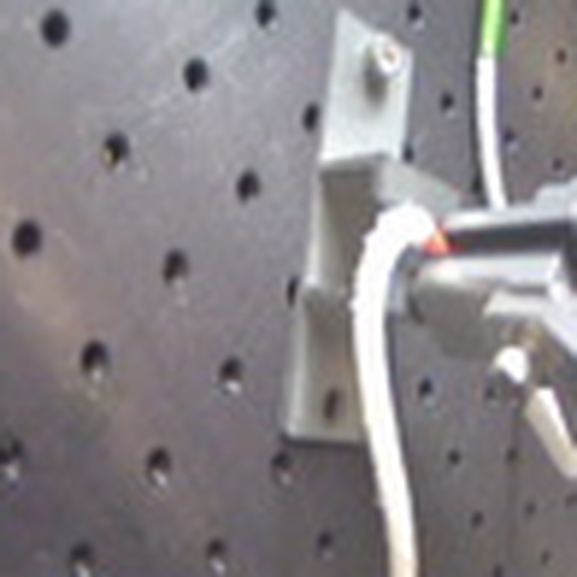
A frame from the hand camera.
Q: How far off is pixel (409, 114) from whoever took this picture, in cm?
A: 17.8 centimeters.
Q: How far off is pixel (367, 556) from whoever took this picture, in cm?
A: 17.4 centimeters.
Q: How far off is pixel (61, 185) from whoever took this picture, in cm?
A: 12.3 centimeters.
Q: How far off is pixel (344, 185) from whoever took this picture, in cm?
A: 15.0 centimeters.
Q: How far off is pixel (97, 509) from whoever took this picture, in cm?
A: 12.9 centimeters.
